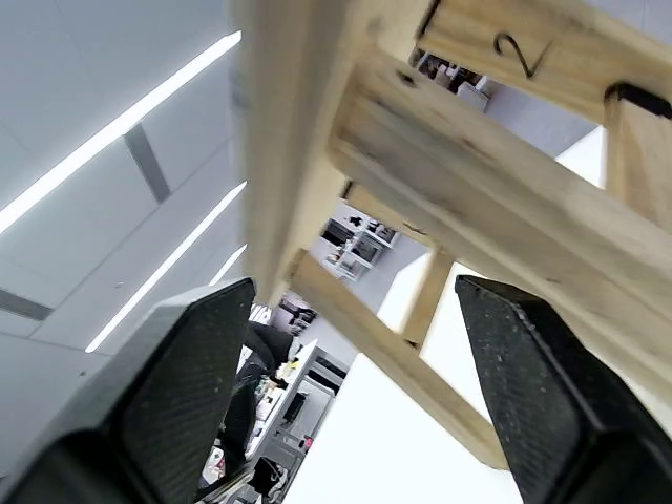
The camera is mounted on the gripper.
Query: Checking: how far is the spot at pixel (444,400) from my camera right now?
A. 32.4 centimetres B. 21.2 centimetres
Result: B
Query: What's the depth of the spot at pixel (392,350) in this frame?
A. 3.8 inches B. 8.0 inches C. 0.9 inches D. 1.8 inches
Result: B
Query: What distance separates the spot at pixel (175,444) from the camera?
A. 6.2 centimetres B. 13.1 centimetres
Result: A
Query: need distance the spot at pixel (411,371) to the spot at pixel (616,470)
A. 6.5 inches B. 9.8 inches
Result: A
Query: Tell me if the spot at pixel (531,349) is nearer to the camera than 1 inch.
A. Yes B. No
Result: B
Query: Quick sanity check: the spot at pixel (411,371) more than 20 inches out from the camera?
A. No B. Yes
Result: A
